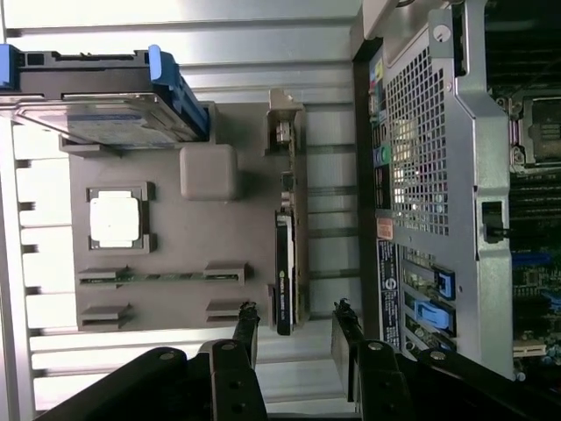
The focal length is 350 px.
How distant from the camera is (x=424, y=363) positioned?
0.097 meters

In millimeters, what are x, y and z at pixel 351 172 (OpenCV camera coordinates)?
(69, -40, 329)

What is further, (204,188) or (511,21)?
(511,21)

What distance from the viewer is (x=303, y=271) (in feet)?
1.051

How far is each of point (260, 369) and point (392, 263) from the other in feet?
0.529

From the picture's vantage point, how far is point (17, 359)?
0.326m

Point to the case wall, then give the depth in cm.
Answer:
(429,175), 20.8 cm

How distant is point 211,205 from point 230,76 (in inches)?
4.81

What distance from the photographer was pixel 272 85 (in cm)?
32.4

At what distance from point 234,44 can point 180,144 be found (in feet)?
0.379

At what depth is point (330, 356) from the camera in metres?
0.334

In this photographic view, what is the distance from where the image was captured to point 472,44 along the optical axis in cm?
17.4

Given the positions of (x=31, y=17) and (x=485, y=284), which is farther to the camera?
(x=31, y=17)

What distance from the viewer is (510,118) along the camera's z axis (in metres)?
0.309

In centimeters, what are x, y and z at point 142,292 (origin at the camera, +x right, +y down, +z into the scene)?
(-12.8, 7.2, 31.9)

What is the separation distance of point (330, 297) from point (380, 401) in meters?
0.260

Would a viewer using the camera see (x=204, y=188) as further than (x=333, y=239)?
No

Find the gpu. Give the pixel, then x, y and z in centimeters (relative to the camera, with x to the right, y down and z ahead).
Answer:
(286, 263), at (0.5, 3.5, 24.8)

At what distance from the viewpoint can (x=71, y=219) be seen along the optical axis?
31.5cm
